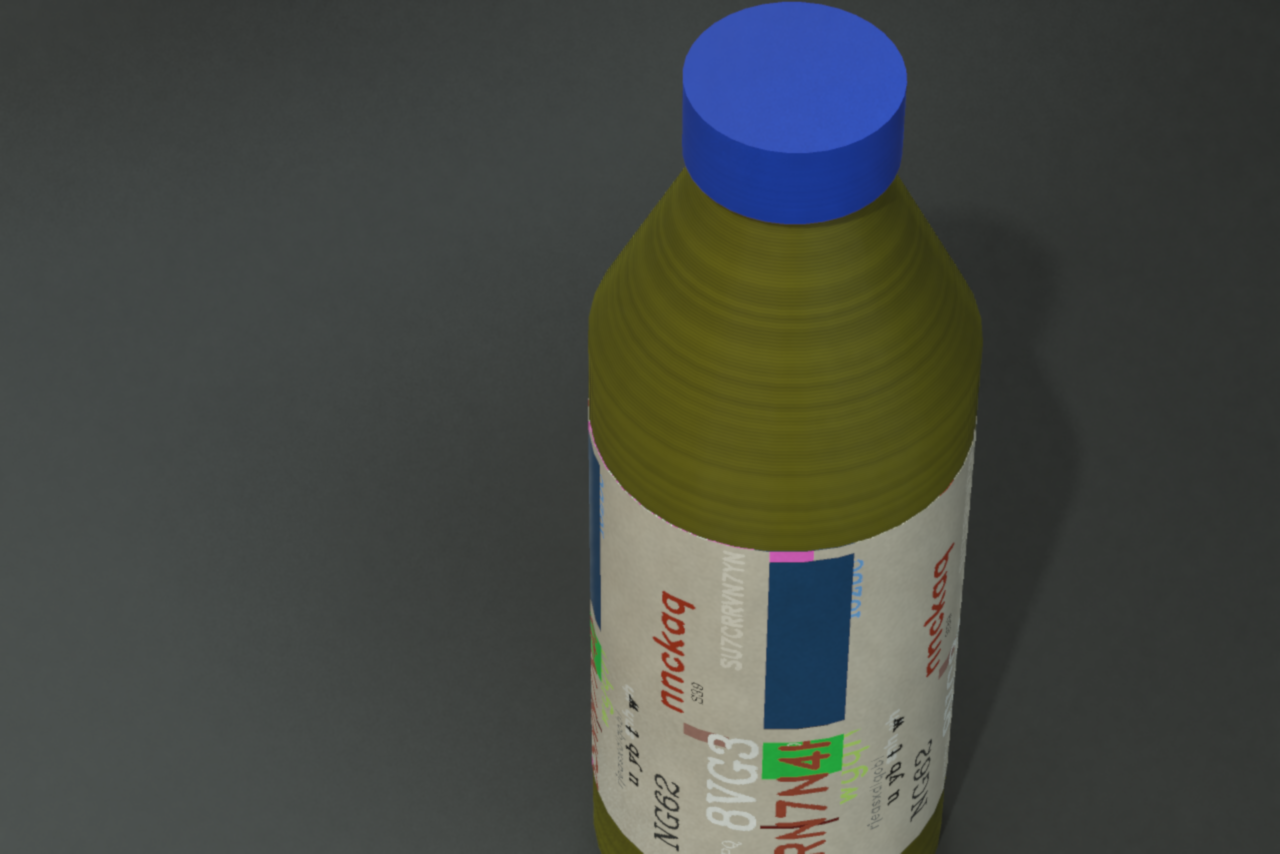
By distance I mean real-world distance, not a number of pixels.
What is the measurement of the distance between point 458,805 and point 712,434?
124 millimetres

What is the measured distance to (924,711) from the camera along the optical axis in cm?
63.7

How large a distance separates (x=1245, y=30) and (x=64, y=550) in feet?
0.827

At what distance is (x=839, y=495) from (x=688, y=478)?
0.021 metres

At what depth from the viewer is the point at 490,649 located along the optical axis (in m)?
0.706

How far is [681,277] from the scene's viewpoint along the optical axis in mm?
579

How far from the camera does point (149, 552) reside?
720 millimetres

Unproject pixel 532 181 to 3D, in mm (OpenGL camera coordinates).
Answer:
(-20, 45, -783)

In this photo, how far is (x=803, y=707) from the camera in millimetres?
619

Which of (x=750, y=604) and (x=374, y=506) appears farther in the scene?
(x=374, y=506)

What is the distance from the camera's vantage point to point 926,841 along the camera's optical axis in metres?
0.666

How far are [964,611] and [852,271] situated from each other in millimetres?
150

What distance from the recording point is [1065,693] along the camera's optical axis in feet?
2.294

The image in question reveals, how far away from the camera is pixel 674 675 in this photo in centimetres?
62.1

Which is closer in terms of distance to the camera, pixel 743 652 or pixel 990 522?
pixel 743 652

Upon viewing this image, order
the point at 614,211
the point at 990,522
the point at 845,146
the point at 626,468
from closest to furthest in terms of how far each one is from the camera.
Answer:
the point at 845,146, the point at 626,468, the point at 990,522, the point at 614,211

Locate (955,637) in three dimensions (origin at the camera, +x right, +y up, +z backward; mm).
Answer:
(48, -32, -639)
